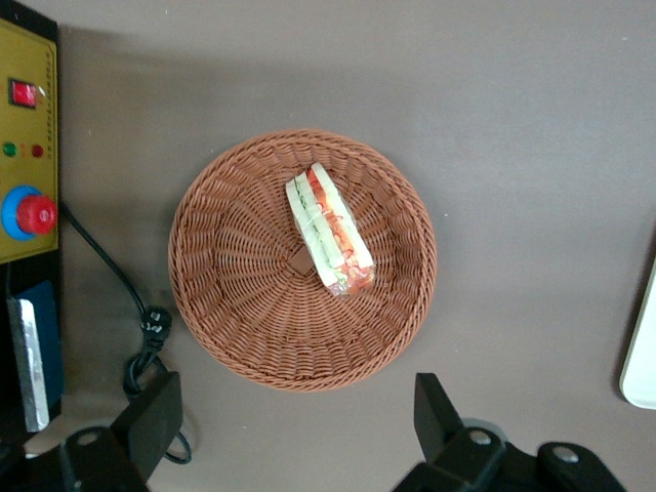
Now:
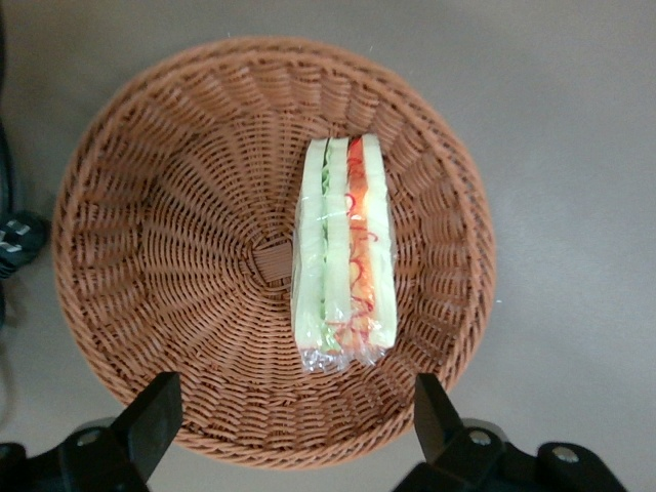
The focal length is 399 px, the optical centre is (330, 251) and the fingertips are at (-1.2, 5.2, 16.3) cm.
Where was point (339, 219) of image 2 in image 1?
[319, 217]
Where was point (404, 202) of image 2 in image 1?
[355, 188]
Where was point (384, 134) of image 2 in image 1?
[322, 159]
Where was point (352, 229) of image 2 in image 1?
[327, 219]
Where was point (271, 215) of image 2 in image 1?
[286, 236]
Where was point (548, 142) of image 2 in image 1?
[420, 110]
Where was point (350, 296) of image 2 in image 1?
[340, 251]
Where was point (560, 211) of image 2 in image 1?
[450, 144]
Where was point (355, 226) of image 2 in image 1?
[328, 216]
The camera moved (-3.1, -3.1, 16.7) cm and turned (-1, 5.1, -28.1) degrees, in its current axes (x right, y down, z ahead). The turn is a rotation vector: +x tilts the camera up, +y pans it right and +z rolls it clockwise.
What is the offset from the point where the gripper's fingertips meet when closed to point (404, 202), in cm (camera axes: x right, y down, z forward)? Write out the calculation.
Same point in image 1: (355, 188)
Lens distortion: small
Corrected for the turn = (355, 188) rotated by (1, -5.1, 28.1) degrees = (349, 192)
Shift in x = 349 - 404 = -55 px
Pixels from centre = 349 - 330 = 19 px
Depth = (focal length × move right - pixels from centre × move ahead) / shift = (399 × (-3.1) - 19 × 16.7) / (-55) = (-1236.9 - 317.3) / (-55) = -1554.2 / (-55) = 28.3 cm
Right of the camera = (x - centre x) × depth / focal length = (404 - 330) × 28.3 / 399 = 5.2 cm
Down from the camera = (y - centre y) × depth / focal length = (202 - 251) × 28.3 / 399 = -3.5 cm
Offset = (right, down, depth) - fingertips = (5.2, -3.5, 28.3) - (-1.2, 5.2, 16.3) = (6.4, -8.7, 12.0) cm
Would the fingertips close on that exact spot? no
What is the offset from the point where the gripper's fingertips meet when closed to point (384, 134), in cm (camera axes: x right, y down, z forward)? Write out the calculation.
Same point in image 1: (322, 159)
Lens distortion: small
Corrected for the turn = (322, 159) rotated by (1, -5.1, 28.1) degrees = (334, 150)
Shift in x = 334 - 384 = -50 px
Pixels from centre = 334 - 330 = 4 px
Depth = (focal length × move right - pixels from centre × move ahead) / shift = (399 × (-3.1) - 4 × 16.7) / (-50) = (-1236.9 - 66.8) / (-50) = -1303.7 / (-50) = 26.1 cm
Right of the camera = (x - centre x) × depth / focal length = (384 - 330) × 26.1 / 399 = 3.5 cm
Down from the camera = (y - centre y) × depth / focal length = (134 - 251) × 26.1 / 399 = -7.7 cm
Offset = (right, down, depth) - fingertips = (3.5, -7.7, 26.1) - (-1.2, 5.2, 16.3) = (4.7, -12.9, 9.8) cm
Would the fingertips close on that exact spot? no
